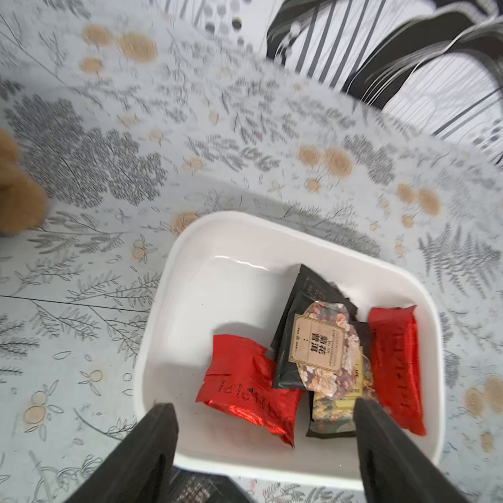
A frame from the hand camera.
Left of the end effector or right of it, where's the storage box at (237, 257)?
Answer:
left
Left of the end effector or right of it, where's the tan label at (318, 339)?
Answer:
right
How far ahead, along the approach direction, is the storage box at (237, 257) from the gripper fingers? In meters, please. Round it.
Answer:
0.18 m
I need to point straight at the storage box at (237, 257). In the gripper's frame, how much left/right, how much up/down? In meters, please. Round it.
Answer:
left by 0.02 m, down by 0.04 m
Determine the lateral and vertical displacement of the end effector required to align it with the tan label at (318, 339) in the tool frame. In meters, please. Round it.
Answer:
right by 0.05 m, down by 0.08 m
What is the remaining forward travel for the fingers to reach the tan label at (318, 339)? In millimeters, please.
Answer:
124 mm
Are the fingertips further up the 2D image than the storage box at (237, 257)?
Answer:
no
